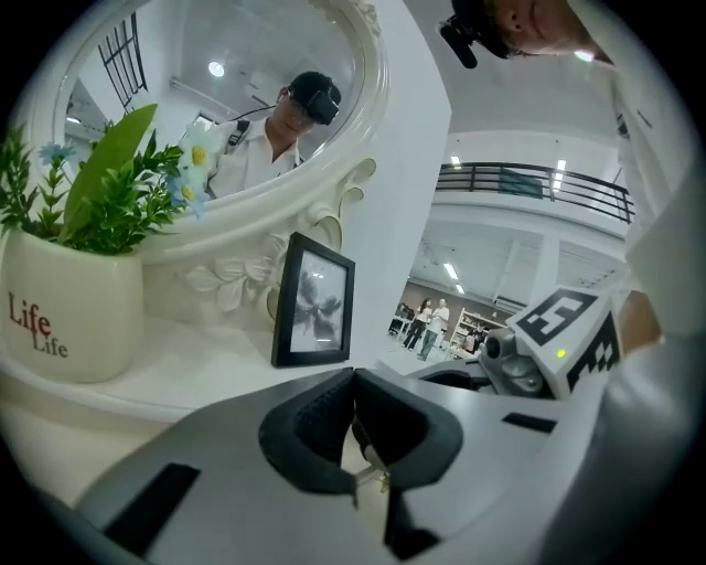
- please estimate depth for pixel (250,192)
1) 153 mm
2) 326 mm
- 1
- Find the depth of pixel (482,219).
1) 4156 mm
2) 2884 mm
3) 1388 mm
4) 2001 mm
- 4
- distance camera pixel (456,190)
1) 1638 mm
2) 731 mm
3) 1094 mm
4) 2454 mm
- 4
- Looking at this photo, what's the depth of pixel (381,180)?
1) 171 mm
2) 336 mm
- 2
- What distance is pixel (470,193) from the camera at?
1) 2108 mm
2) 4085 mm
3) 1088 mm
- 1
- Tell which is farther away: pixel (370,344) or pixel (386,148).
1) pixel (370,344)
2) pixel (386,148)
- 1
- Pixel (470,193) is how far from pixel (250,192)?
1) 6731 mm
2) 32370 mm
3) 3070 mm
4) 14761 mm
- 3
